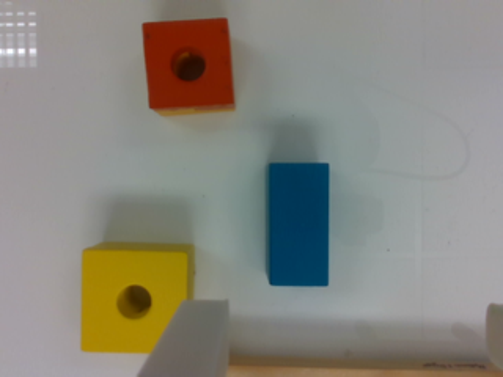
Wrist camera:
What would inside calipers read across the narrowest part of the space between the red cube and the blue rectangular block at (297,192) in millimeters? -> 33 millimetres.
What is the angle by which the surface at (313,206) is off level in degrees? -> 1°.
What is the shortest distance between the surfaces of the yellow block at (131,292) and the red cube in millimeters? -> 64 millimetres.
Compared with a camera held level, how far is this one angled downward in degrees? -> 87°.
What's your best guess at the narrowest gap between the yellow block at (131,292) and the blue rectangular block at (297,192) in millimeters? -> 38 millimetres.
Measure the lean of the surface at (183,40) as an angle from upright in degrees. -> 88°.
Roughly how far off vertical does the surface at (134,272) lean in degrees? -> 89°.
